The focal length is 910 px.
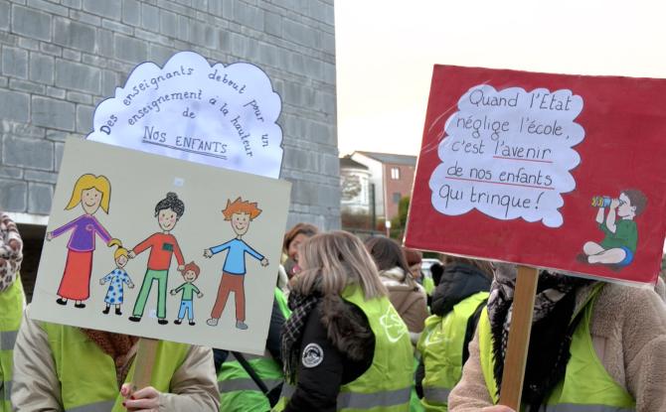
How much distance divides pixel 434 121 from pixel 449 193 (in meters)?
0.23

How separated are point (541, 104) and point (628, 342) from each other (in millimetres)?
740

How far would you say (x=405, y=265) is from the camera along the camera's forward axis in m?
5.61

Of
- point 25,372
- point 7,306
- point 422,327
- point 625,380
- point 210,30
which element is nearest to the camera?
point 625,380

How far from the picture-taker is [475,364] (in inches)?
117

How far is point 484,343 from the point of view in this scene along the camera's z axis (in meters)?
2.95

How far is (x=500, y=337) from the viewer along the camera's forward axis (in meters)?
2.86

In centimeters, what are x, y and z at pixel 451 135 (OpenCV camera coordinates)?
(37, -22, 279)

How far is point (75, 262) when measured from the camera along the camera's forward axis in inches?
115

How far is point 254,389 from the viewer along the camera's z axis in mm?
4758

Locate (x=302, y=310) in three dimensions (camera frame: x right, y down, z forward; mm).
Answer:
(-143, 491, 4258)

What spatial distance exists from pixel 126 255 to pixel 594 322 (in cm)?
149

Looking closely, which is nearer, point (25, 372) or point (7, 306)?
point (25, 372)

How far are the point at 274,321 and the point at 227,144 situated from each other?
71.1 inches

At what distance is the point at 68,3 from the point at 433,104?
6.90 m

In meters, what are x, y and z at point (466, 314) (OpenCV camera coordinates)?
(0.75, 0.61, 5.11)

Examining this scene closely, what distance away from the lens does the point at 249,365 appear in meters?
4.69

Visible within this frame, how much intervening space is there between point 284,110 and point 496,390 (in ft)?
28.4

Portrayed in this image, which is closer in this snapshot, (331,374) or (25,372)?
(25,372)

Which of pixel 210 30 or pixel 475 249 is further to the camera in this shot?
pixel 210 30

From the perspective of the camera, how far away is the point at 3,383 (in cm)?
383

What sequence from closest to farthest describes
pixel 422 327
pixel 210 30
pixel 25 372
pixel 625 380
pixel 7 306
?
pixel 625 380, pixel 25 372, pixel 7 306, pixel 422 327, pixel 210 30

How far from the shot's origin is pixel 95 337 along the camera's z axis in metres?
3.16
